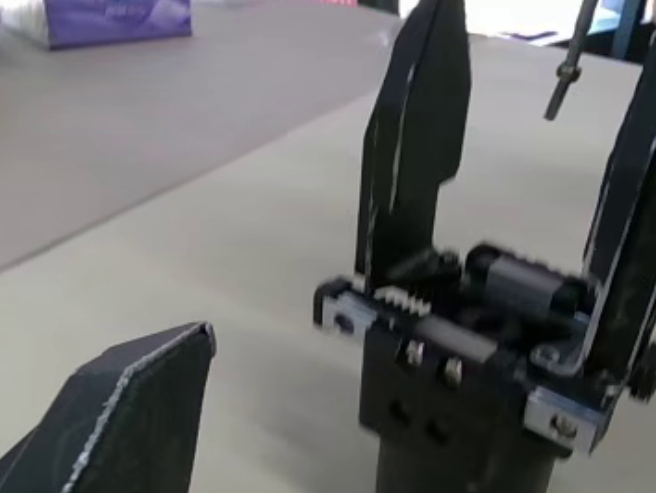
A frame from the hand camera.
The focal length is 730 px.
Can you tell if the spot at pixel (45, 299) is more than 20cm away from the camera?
Yes
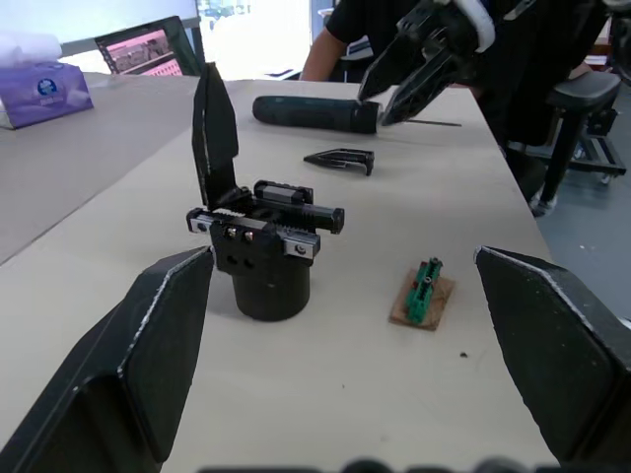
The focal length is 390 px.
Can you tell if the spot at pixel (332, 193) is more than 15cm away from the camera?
Yes
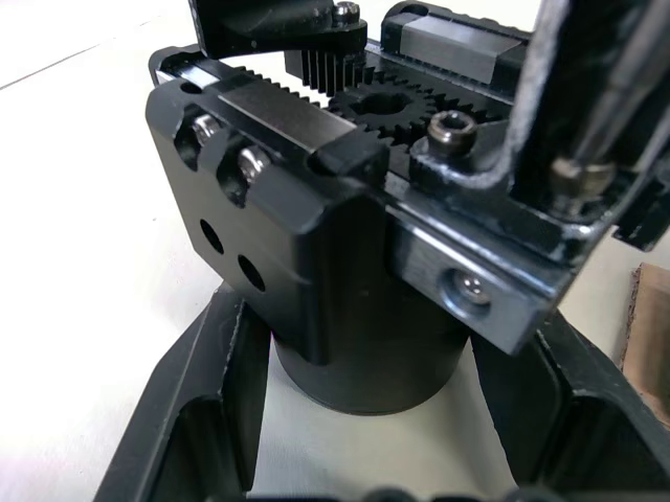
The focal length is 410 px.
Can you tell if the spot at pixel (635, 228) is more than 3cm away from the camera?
Yes
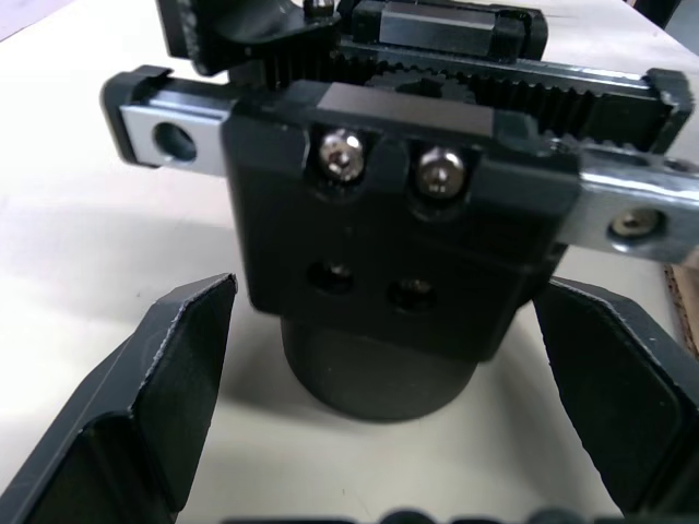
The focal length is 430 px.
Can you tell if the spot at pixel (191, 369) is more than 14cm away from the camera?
No
